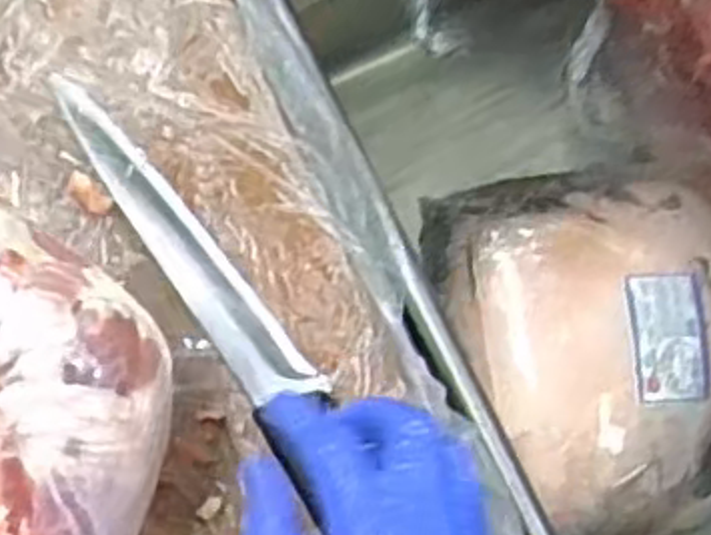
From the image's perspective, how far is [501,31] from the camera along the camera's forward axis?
1135mm

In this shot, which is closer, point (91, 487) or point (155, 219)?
point (91, 487)

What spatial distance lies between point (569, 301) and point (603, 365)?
0.197 ft

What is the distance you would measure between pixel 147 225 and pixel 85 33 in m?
0.105

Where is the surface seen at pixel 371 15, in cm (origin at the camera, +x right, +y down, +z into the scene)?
(1.4, -23.4, 112.8)

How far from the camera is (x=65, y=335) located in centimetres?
43.5

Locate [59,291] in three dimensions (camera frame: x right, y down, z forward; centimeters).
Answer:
(-11.3, 0.9, 44.0)

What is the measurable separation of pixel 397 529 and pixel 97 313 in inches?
5.58

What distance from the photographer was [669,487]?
95.1cm

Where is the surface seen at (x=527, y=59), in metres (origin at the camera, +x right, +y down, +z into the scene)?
(0.163, -0.195, 1.143)

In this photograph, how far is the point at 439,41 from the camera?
1138 millimetres

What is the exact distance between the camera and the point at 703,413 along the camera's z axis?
3.153ft

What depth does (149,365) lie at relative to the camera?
1.517 feet

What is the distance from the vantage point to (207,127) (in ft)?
2.031

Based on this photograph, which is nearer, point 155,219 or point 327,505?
point 327,505

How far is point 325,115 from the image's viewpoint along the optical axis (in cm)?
67.6

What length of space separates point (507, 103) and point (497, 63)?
39 mm

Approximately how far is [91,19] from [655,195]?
1.794ft

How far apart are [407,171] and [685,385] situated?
14.14 inches

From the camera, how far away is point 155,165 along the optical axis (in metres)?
0.610
